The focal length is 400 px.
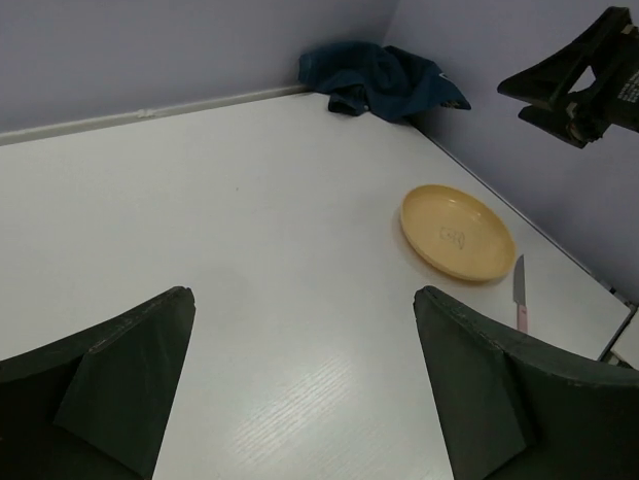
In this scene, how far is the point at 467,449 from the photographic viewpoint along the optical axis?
98 millimetres

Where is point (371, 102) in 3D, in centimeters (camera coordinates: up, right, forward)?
(28.8, 11.0, 84.6)

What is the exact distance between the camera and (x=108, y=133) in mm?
600

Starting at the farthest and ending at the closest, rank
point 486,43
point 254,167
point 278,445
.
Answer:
point 486,43
point 254,167
point 278,445

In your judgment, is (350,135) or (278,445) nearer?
(278,445)

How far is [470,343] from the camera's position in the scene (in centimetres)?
9.5

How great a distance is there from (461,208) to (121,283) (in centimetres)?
54.1

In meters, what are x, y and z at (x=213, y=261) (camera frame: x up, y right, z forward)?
(-0.026, -0.131, 0.499)

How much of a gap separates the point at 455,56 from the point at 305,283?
1.936 ft

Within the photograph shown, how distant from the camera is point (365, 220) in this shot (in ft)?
2.05

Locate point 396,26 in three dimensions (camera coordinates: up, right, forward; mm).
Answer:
(468, 169, 884)

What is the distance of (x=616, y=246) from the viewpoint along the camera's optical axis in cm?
69.8

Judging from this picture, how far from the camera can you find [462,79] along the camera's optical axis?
0.81 m

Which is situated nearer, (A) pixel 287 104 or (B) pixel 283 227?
(B) pixel 283 227

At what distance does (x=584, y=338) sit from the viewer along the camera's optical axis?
58.7 centimetres

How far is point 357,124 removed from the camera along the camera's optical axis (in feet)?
2.65

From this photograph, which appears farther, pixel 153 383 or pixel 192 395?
pixel 192 395

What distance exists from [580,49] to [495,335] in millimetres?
423

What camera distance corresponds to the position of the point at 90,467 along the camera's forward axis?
0.08 metres

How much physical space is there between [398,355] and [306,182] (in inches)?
12.03

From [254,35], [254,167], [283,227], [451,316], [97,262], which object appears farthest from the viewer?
[254,35]

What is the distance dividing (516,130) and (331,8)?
0.42m

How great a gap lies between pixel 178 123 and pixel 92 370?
25.26 inches
